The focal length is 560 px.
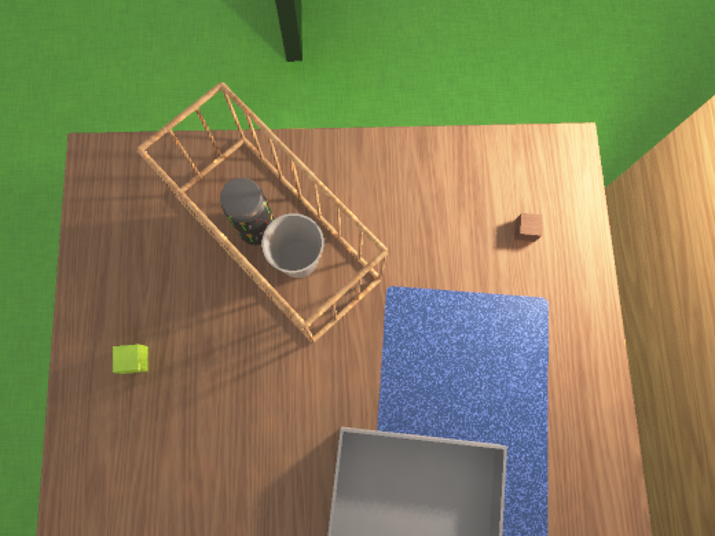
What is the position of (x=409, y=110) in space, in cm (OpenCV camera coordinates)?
(17.7, -53.9, 192.7)

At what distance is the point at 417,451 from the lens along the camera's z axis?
84.6 cm

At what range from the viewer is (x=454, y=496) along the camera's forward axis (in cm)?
83.1

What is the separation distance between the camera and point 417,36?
1.996m

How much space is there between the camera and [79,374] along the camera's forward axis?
0.872 meters

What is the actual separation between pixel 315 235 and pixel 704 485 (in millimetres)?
819

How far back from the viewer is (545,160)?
96.6 cm

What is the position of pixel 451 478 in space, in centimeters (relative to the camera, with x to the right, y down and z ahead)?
(14.3, 32.0, 83.7)

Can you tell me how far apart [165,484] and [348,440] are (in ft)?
0.913

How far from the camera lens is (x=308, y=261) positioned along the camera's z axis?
35.99 inches

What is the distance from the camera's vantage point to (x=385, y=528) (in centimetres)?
82.0

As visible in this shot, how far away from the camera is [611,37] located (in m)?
2.007

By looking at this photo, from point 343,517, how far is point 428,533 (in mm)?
129

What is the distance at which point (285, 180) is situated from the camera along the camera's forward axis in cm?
94.1

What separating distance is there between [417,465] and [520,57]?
5.323 ft

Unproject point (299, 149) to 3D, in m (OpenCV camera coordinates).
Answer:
(-0.099, -0.203, 0.965)
